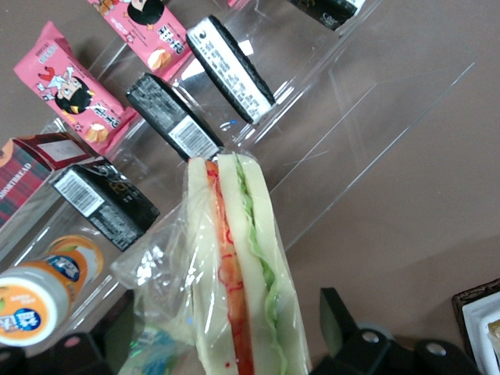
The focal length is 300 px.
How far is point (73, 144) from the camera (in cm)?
30.3
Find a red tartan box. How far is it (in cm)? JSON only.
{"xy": [30, 159], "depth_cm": 24.3}
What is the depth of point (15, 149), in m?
0.24
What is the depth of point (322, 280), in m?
0.40
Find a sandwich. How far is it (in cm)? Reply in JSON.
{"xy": [247, 319], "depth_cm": 15.0}
